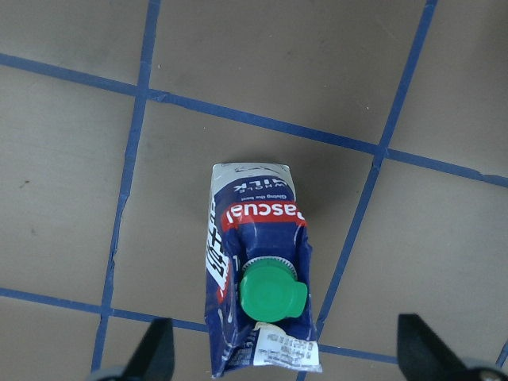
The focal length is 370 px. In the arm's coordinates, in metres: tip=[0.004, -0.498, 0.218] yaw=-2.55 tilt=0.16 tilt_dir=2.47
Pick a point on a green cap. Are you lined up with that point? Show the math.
Green cap: at (272, 297)
Going straight down, the gripper lands at: (277, 293)
Error right in the image ~ -0.002 m
Error up in the image ~ -0.002 m
Image right, in the arm's axes = (cos(yaw), sin(yaw)) = (cos(-2.55), sin(-2.55)) = (-0.830, -0.558)
Image up, in the arm's axes = (-sin(yaw), cos(yaw)) = (0.558, -0.830)
Move = error right * image right + error up * image up = -0.002 * (-0.830, -0.558) + (-0.002) * (0.558, -0.830) = (0.001, 0.003) m
Goal = tip + move = (0.004, -0.498) + (0.001, 0.003) = (0.005, -0.495) m
Length of the move = sqrt(0.001**2 + 0.003**2) = 0.003 m
Lined up (within 0.02 m)? 0.003 < 0.02, so yes
